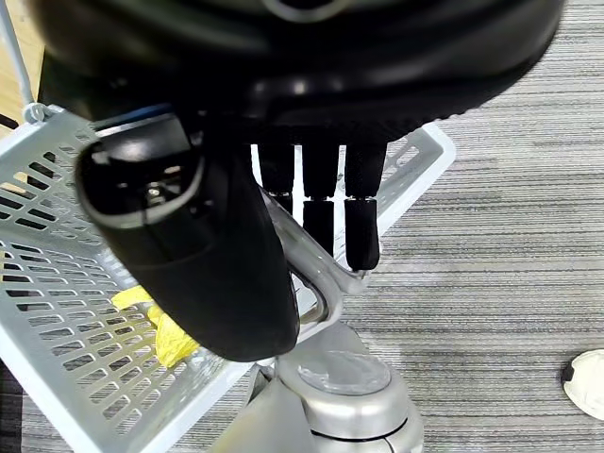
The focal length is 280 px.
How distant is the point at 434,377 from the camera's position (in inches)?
19.82

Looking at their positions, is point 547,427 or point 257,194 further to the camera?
point 547,427

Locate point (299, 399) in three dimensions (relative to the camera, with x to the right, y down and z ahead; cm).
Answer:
(-0.1, 11.0, 19.2)

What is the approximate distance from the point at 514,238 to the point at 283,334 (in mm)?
584

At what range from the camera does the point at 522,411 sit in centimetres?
48.5

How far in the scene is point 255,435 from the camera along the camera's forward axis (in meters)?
0.157

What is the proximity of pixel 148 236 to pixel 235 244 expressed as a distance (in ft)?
0.057

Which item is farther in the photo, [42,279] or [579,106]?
[579,106]

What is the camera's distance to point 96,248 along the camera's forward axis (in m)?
0.371

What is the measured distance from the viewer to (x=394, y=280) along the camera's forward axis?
52.9cm

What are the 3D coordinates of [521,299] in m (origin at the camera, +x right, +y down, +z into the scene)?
(0.390, 0.115, 0.509)

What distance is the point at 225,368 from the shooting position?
215 mm

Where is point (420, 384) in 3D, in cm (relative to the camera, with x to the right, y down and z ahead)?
(20.9, 26.3, 50.4)

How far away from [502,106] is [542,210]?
8.39 inches

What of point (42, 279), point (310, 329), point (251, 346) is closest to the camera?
point (251, 346)

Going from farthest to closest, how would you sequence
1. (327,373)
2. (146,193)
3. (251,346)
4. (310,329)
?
(327,373) → (310,329) → (251,346) → (146,193)

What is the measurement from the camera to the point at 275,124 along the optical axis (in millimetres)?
61

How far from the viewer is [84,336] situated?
25.2 centimetres

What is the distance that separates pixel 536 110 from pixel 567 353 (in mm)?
446

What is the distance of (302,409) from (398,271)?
392 mm

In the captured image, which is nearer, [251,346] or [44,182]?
[251,346]

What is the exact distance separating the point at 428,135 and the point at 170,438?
12.75 inches

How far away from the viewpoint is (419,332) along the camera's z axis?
515mm
